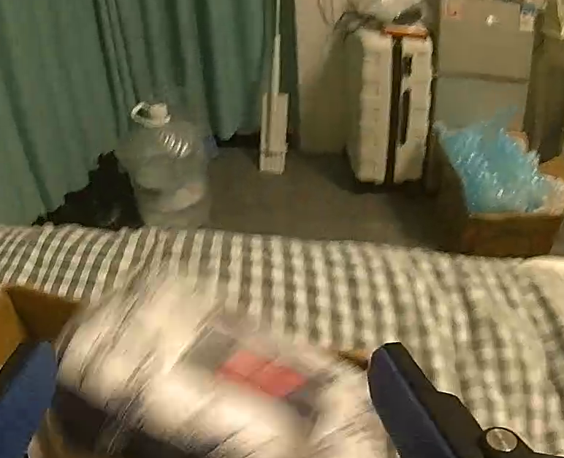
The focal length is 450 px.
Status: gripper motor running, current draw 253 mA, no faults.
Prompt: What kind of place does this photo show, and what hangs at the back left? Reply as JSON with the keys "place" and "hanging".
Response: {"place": "indoor room", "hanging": "green curtain"}

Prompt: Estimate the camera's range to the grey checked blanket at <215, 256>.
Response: Approximately 0.40 metres

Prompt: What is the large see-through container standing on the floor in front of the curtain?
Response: A large plastic water bottle

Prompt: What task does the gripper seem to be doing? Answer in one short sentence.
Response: It seems to be moving a wrapped item into or out of a cardboard box.

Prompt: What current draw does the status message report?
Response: 253 mA

